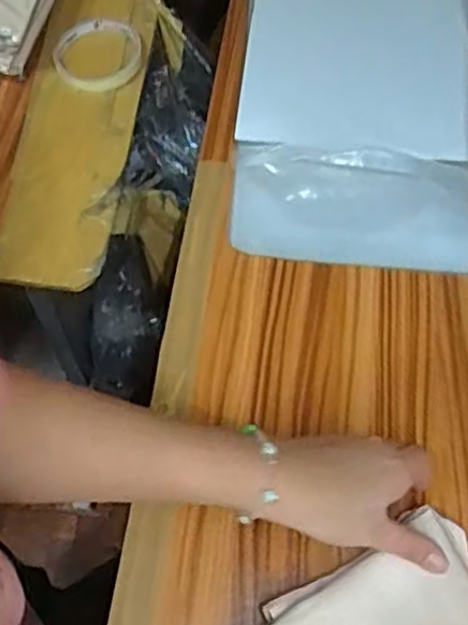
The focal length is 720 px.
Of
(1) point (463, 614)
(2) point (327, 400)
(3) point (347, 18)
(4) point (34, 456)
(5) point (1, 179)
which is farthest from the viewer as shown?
(3) point (347, 18)

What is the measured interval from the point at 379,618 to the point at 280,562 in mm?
74

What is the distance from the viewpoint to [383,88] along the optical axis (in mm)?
777

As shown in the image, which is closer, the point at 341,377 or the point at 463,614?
the point at 463,614

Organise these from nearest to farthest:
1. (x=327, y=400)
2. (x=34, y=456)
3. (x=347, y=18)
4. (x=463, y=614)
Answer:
1. (x=34, y=456)
2. (x=463, y=614)
3. (x=327, y=400)
4. (x=347, y=18)

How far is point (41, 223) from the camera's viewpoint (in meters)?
0.596

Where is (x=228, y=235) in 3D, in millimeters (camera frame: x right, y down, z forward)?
(-5, -64, 598)

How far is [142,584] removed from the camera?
1.613 ft

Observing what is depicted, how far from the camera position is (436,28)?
0.735m

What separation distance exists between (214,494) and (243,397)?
146 millimetres

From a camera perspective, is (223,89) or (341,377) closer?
(341,377)

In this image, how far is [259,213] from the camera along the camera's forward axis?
2.020 feet

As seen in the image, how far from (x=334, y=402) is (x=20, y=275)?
0.266 meters

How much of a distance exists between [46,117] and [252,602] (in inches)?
17.57

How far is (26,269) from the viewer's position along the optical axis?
0.576m

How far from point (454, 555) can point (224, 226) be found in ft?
0.974

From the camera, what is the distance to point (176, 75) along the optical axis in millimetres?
763

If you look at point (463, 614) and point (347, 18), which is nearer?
point (463, 614)

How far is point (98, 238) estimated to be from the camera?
0.598 meters

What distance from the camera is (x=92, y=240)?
0.596 metres

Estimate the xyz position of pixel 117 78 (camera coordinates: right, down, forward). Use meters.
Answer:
(-0.109, -0.218, 0.656)

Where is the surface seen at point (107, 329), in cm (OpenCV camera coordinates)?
(-14.0, 1.8, 79.8)
